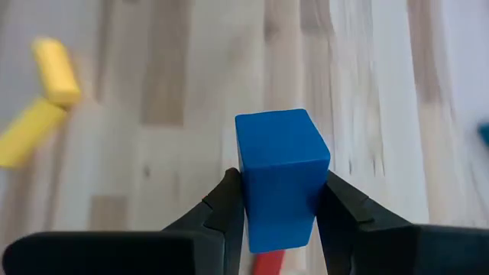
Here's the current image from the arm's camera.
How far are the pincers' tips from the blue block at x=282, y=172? about 0.028 m
